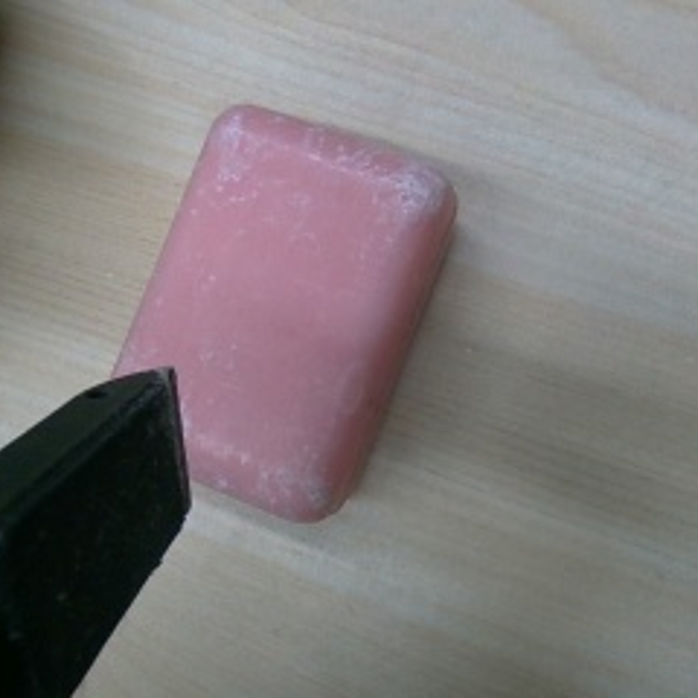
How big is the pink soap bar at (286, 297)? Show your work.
Physical size ≈ 7.4 cm
Opposite edges: (212, 485), (351, 137)
Size in pixels = √((351 − 212)² + (485 − 137)²) = 375 px
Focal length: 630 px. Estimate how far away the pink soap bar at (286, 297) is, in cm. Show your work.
Depth = focal length × physical size ÷ size in pixels = 630 × 7.4 ÷ 375 = 12.4 cm
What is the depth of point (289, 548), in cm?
15.1
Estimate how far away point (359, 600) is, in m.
0.15
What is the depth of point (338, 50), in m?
0.16
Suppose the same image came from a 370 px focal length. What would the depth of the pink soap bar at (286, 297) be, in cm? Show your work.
Depth = focal length × physical size ÷ size in pixels = 370 × 7.4 ÷ 375 = 7.3 cm
